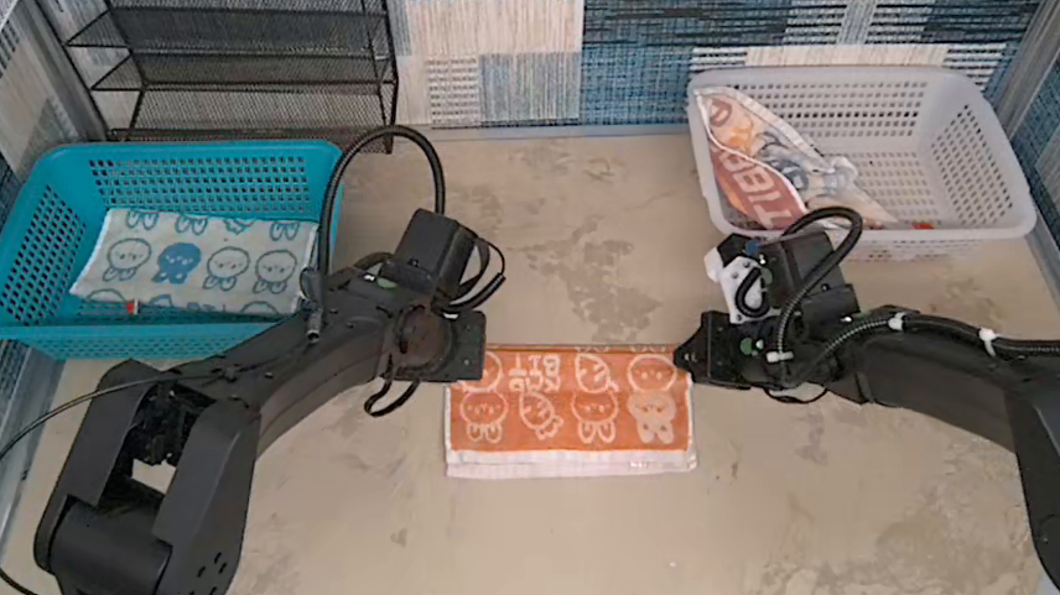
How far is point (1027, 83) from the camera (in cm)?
119.6
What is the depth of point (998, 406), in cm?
56.5
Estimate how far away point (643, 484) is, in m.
0.926
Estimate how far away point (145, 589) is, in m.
0.483
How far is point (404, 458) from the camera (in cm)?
94.3
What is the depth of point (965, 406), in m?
0.603
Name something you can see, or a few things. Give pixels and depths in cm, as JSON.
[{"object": "blue and cream towel", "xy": [160, 257], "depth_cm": 108.8}, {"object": "black wire shelf rack", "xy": [188, 6], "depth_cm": 111.5}, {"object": "aluminium frame post", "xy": [1023, 97], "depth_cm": 120.3}]
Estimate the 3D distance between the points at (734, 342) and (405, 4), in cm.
56.2
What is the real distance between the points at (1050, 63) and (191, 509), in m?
1.118
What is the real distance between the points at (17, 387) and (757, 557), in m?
0.817
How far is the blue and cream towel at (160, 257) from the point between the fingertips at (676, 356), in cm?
59.8
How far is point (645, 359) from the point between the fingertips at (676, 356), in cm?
3.2
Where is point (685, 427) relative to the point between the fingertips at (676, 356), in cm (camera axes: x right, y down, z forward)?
0.7, 7.1, -0.9
